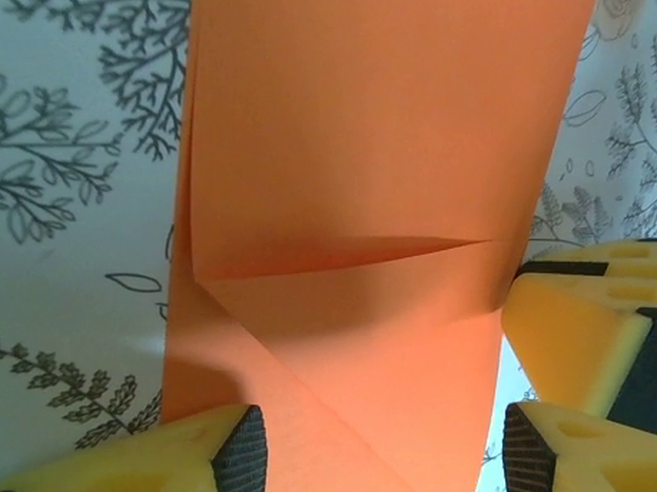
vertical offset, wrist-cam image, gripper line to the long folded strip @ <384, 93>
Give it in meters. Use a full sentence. In the wrist camera image, the vertical offset of the long folded strip @ <384, 93> from the gripper's pointing line is 0.050 meters up.
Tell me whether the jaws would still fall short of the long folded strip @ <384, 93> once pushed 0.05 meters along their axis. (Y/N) N
